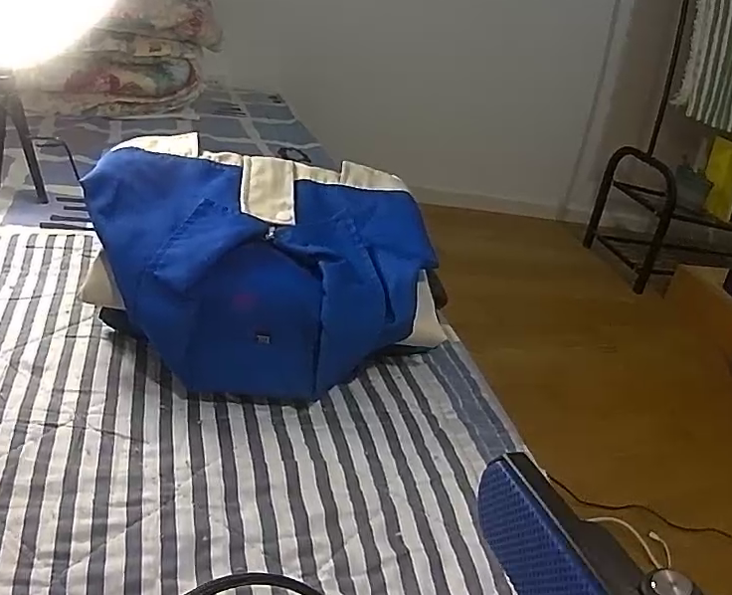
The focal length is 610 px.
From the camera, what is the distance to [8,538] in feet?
0.969

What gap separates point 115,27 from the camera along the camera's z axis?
3.392 ft

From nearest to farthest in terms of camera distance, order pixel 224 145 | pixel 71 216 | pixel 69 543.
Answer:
pixel 69 543, pixel 71 216, pixel 224 145

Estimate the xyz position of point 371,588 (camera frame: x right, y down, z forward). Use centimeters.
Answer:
(1.1, 18.3, 35.7)

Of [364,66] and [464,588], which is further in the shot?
[364,66]

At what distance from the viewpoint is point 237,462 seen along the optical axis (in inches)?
16.33

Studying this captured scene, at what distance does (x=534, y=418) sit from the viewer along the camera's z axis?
1.127 metres

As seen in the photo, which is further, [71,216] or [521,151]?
[521,151]

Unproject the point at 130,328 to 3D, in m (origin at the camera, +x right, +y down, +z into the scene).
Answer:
(-0.204, 0.029, 0.505)

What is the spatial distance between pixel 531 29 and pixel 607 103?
49.2 centimetres

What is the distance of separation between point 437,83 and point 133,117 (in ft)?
4.005

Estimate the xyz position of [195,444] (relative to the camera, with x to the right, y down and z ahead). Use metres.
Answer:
(-0.120, 0.108, 0.420)

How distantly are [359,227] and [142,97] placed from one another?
2.586 feet

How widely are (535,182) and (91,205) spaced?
2.119 meters

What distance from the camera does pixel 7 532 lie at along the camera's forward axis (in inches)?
11.74

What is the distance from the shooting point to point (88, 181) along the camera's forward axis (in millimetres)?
505

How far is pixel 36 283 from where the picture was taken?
53.9 cm

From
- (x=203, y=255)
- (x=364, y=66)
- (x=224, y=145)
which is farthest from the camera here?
(x=364, y=66)

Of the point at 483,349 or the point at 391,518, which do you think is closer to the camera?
the point at 391,518

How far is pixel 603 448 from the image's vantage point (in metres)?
1.100

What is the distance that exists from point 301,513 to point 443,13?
1.915m

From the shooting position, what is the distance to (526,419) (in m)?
1.118

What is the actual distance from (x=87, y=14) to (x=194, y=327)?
461 mm
